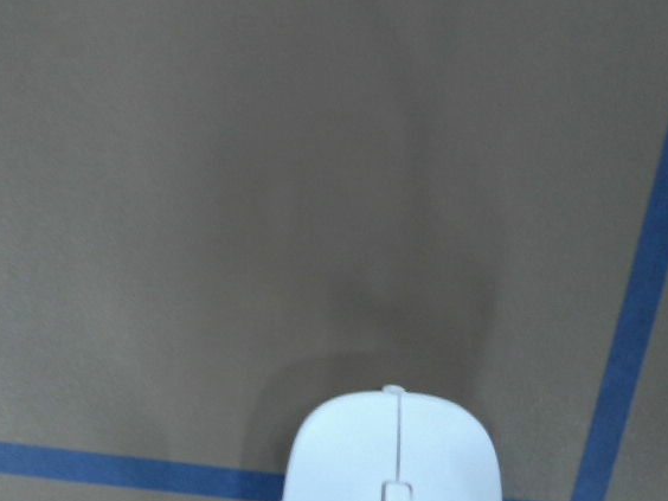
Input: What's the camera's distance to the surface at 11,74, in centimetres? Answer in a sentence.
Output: From the lens, the surface at 11,74 is about 15.8 centimetres away.
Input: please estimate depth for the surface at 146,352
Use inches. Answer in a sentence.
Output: The camera is separated from the surface at 146,352 by 6.6 inches.
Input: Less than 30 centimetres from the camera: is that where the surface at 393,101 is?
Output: Yes.
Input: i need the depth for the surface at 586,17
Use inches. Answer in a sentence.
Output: The camera is separated from the surface at 586,17 by 6.1 inches.
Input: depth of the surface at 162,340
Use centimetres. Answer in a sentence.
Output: Relative to the camera, the surface at 162,340 sits at a depth of 16.8 centimetres.
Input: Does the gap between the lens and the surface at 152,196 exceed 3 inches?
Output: Yes.
